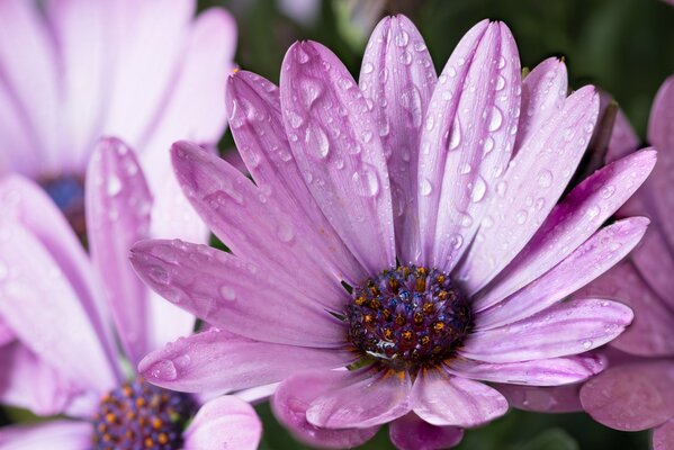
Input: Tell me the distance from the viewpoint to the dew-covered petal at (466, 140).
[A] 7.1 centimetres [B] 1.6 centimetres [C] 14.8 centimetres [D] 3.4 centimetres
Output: C
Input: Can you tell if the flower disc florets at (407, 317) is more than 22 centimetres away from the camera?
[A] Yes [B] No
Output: B
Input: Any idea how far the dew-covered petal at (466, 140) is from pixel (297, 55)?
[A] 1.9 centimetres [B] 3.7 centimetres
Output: A
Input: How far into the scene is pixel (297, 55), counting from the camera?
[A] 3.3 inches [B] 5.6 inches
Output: B
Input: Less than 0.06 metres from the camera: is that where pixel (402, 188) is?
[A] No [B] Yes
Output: A
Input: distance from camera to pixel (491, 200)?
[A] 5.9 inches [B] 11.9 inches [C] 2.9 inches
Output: A
